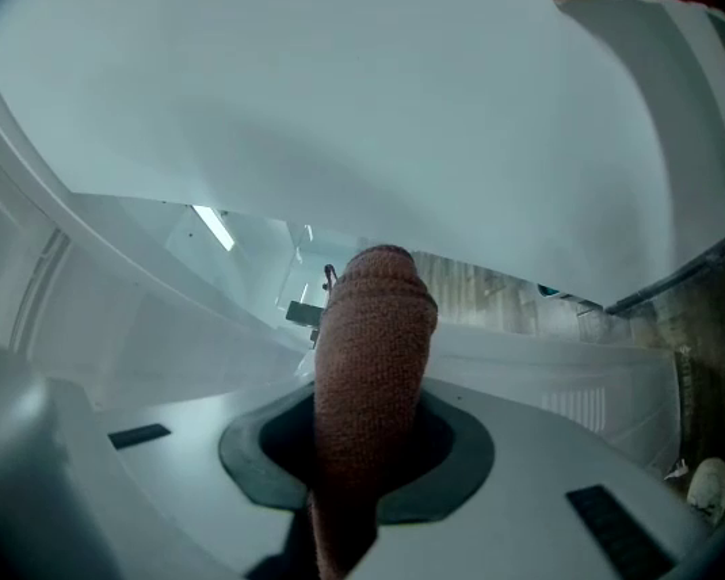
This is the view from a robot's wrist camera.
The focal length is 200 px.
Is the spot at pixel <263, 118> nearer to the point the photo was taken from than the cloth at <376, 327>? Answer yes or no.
No
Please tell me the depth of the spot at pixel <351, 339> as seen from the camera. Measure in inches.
Around 2.8 inches
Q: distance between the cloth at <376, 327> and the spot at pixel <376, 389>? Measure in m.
Around 0.022 meters
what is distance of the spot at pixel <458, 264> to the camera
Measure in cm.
Around 166.8 centimeters
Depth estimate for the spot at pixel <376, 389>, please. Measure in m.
Around 0.068 meters
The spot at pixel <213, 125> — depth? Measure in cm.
Around 18.2 centimeters
